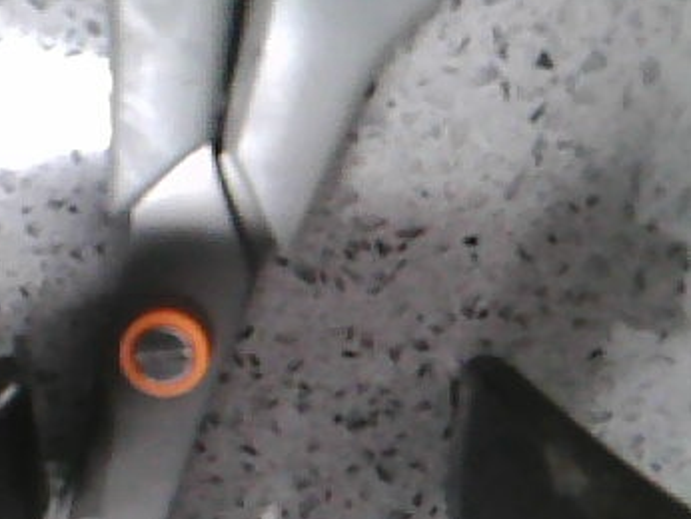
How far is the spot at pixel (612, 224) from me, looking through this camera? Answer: about 12.6 cm
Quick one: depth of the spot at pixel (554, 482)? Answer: about 9.0 cm
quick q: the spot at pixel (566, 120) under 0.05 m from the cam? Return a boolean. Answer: false
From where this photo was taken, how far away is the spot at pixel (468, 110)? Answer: about 12.0 cm
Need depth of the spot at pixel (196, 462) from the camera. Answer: about 13.2 cm
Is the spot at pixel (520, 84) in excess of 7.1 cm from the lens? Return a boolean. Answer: true
